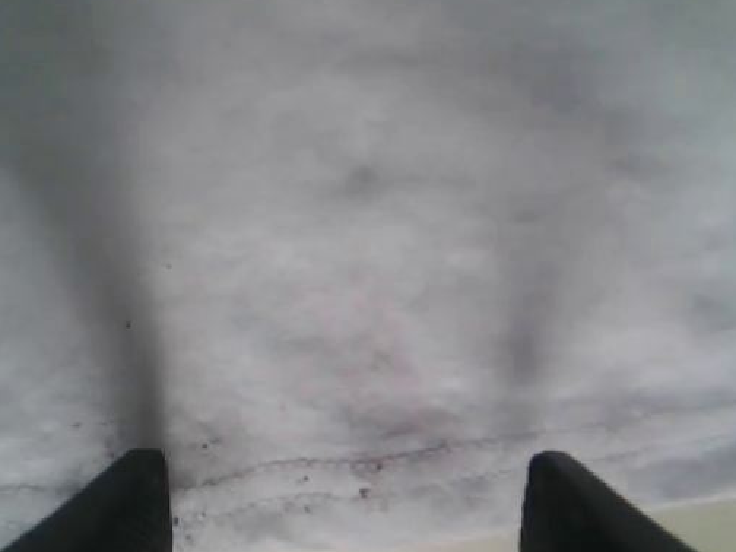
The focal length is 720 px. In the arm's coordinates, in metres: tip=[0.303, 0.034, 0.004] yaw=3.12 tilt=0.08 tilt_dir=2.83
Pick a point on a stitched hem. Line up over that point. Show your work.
Stitched hem: at (362, 463)
Spot straight below the gripper: (333, 433)
Gap right in the picture ≈ 0.006 m
Gap up in the picture ≈ -0.007 m
Picture right, in the arm's axes = (cos(yaw), sin(yaw)) = (cos(3.12), sin(3.12)) = (-1.000, 0.022)
Picture up, in the arm's axes = (-sin(yaw), cos(yaw)) = (-0.022, -1.000)
Move = gap right * picture right + gap up * picture up = 0.006 * (-1.000, 0.022) + (-0.007) * (-0.022, -1.000) = (-0.006, 0.007) m
New position = tip + move = (0.303, 0.034) + (-0.006, 0.007) = (0.297, 0.041) m
Length of the move = sqrt((-0.006)^2 + 0.007^2) = 0.009 m
Lined up before the move (within 0.02 m)? 0.009 < 0.02, so yes
